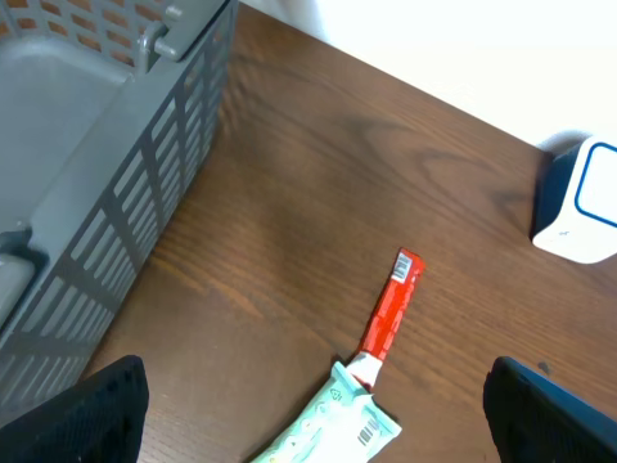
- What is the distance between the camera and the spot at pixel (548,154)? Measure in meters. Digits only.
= 0.553
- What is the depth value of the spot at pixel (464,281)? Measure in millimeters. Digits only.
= 468
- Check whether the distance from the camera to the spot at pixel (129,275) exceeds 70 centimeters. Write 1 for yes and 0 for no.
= 0
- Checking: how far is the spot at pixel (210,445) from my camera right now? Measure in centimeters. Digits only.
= 36.7
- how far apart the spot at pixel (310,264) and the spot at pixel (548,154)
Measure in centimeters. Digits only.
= 36.6
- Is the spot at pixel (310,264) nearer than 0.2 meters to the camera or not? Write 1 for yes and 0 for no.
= 0
